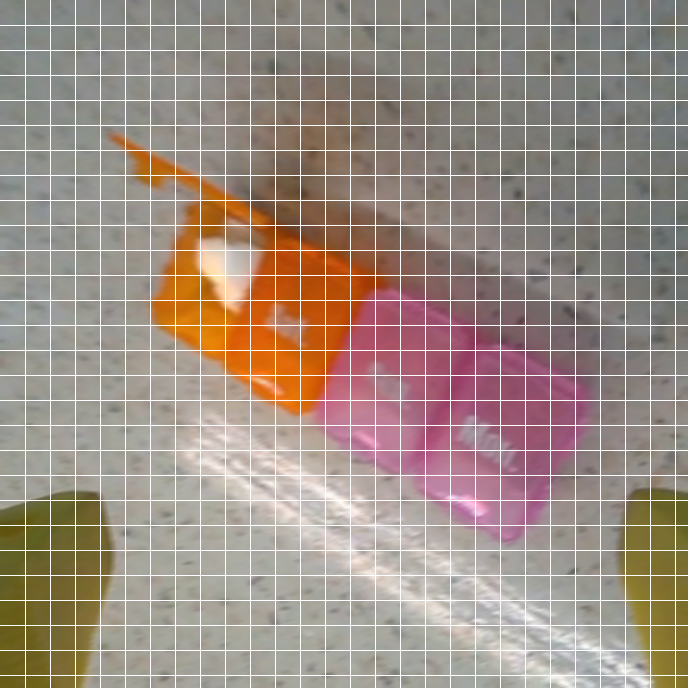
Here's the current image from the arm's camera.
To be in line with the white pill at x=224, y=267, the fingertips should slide 37 millimetres left.
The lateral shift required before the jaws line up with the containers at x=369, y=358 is 2 millimetres right.
